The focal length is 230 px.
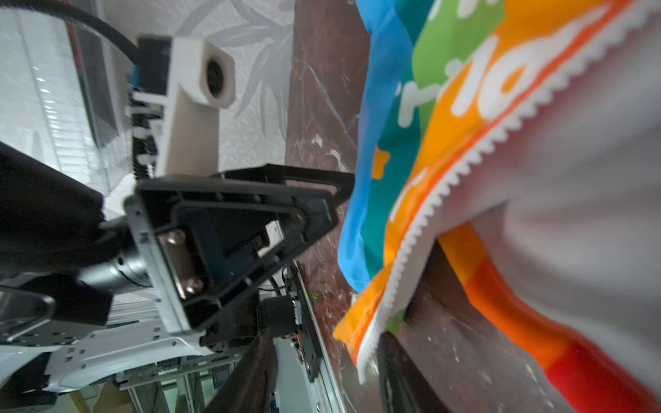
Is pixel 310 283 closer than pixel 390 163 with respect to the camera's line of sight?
No

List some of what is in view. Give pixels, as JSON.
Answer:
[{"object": "white zipper teeth", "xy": [465, 168]}]

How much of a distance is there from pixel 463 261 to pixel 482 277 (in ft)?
0.038

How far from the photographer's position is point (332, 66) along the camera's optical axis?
0.278 metres

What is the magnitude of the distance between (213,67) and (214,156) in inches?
2.08

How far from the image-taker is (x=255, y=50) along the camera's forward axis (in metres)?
0.501

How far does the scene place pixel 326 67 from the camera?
11.64 inches

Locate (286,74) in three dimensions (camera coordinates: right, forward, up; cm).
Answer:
(-8.1, 53.9, 29.1)

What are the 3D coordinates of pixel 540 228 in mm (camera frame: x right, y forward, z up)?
(81, 87, -7)

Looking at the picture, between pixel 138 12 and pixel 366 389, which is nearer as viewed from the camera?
pixel 366 389

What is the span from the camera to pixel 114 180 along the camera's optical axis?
45.4 centimetres

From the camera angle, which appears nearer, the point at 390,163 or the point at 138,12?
the point at 390,163

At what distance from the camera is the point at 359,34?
0.218 metres

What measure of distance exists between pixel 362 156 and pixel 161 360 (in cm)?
39.1

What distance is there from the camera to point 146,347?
0.322m

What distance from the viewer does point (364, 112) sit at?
170 millimetres

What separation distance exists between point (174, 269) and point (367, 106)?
0.147m

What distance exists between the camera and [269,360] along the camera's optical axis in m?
0.086
